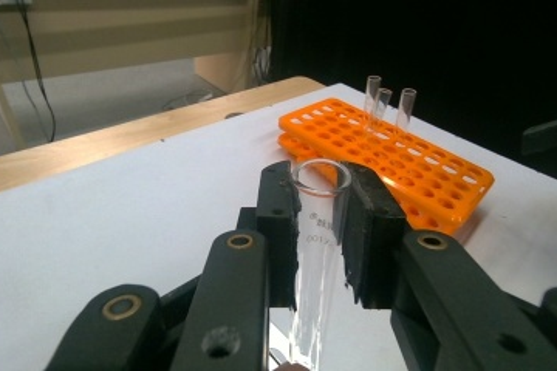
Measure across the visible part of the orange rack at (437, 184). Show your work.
True size ~ 24.2 cm
Edges: (282, 118), (473, 210)
Size in the image = sqrt((473 - 282)**2 + (210 - 118)**2) = 212 px
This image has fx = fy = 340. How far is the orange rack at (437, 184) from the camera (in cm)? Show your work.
Distance = focal length * true size / size in the image = 340 * 24.2 / 212 = 38.8 cm
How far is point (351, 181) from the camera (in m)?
0.094
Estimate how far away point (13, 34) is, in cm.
118.0
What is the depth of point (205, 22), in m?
1.626
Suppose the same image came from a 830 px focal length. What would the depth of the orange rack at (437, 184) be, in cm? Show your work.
Distance = focal length * true size / size in the image = 830 * 24.2 / 212 = 94.7 cm
